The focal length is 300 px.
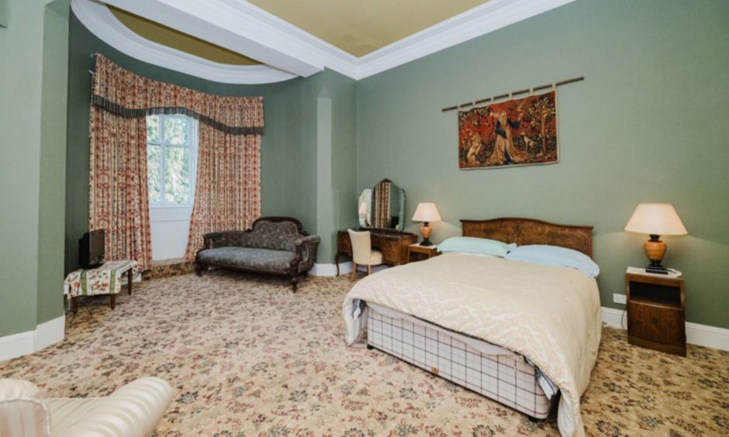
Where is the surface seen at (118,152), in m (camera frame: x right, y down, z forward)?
(-3.52, -0.95, 4.30)

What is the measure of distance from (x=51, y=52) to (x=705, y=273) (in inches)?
232

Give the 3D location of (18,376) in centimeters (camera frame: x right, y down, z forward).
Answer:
(-240, 110, 208)

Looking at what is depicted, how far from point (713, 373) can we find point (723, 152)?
179 centimetres

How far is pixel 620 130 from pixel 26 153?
17.2ft

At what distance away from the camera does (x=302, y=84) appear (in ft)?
16.9

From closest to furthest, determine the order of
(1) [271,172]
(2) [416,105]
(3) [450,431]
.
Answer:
(3) [450,431]
(2) [416,105]
(1) [271,172]

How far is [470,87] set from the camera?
392 centimetres

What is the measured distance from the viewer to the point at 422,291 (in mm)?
2096

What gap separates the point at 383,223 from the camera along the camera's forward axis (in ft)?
15.7

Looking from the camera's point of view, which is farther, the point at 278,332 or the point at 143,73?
the point at 143,73

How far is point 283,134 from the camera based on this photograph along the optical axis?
5.52 m

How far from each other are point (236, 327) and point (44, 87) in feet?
8.52

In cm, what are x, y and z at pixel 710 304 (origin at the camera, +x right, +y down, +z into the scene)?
(299, 74, 260)

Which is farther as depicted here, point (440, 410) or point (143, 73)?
point (143, 73)

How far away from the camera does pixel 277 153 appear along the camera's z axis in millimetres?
5586

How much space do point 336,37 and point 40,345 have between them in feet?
15.4

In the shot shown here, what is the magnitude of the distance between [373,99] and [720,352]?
16.1 ft

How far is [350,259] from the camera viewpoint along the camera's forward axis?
5.23 meters

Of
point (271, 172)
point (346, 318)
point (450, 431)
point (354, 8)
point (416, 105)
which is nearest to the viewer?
point (450, 431)

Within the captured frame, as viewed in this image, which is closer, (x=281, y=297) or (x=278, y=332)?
(x=278, y=332)

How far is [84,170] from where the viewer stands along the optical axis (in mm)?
3861

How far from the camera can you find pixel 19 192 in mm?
2365
